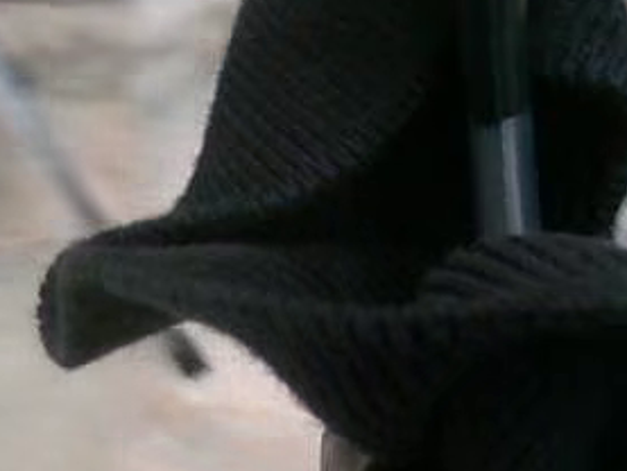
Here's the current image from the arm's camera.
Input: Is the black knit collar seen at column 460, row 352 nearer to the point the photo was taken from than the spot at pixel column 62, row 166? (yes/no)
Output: yes
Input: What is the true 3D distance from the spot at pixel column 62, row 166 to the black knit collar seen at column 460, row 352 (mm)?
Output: 774
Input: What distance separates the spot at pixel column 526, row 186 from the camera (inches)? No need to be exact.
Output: 3
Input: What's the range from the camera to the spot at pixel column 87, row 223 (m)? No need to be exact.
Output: 0.81
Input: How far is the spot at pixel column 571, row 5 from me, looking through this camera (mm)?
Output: 73
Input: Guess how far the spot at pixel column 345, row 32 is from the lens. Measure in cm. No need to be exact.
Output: 8
